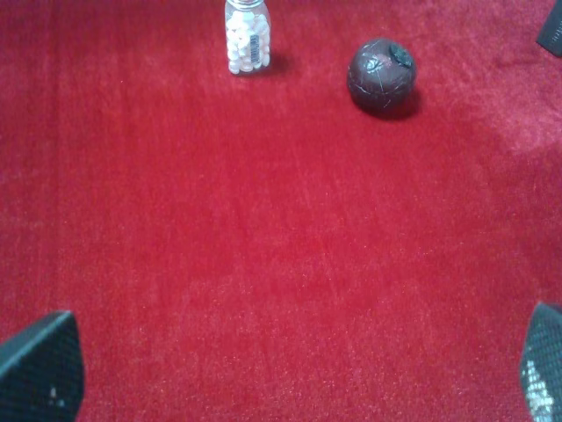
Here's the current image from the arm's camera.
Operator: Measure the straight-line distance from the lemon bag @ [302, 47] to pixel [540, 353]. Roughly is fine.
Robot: No lemon bag in view
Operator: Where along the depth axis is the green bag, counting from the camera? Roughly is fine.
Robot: Not in this picture
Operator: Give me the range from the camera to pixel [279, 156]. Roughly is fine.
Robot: About 45 centimetres
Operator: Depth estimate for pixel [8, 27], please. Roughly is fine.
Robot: About 52 centimetres
